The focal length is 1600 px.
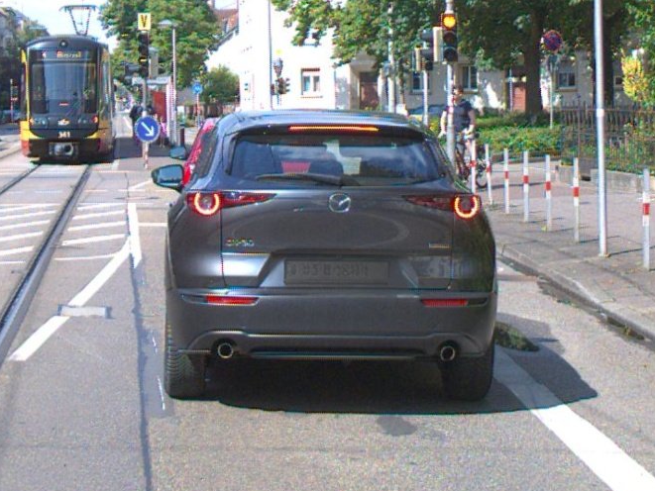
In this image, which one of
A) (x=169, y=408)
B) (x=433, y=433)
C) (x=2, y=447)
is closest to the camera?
(x=2, y=447)

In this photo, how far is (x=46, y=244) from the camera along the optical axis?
726 inches

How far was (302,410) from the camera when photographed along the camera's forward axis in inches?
331

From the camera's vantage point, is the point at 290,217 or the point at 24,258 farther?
the point at 24,258

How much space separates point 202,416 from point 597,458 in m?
2.01

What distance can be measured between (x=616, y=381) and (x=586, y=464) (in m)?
2.41

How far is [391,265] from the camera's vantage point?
829cm

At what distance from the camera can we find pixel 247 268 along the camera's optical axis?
26.6ft

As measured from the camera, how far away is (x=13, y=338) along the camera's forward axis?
35.3 feet

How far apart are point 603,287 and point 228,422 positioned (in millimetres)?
6951

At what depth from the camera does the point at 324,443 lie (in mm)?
7833

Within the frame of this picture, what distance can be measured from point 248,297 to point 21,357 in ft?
7.81

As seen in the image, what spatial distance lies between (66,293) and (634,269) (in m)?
5.24

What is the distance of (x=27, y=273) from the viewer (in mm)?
14892

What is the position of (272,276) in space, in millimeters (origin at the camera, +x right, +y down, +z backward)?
(-278, 148, -8044)

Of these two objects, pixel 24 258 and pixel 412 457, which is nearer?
pixel 412 457

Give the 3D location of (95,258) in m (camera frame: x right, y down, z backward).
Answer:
(-2.42, 0.13, -16.66)

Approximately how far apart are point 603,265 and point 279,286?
26.1ft

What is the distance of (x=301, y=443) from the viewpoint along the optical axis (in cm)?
782

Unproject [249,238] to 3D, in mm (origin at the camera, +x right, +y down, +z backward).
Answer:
(-395, -38, -8084)

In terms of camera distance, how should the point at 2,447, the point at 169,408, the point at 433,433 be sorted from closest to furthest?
the point at 2,447 < the point at 433,433 < the point at 169,408

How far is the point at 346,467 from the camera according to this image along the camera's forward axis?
7.51 meters

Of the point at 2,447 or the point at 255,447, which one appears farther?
the point at 255,447
